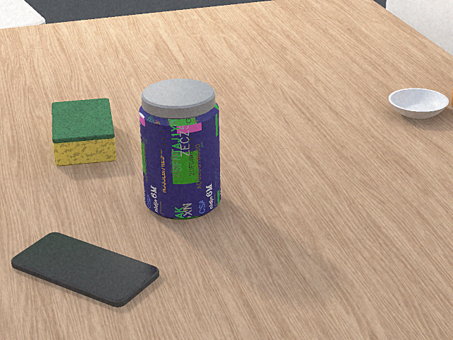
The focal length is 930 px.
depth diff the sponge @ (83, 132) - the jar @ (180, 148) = 162 mm
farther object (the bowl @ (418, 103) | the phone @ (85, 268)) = the bowl
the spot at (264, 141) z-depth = 1184 mm
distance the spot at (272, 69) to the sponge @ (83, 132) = 382 mm
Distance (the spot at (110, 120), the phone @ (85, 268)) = 287 mm
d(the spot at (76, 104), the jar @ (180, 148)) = 285 mm
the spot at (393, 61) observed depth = 1421 mm
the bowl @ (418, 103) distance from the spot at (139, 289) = 552 mm
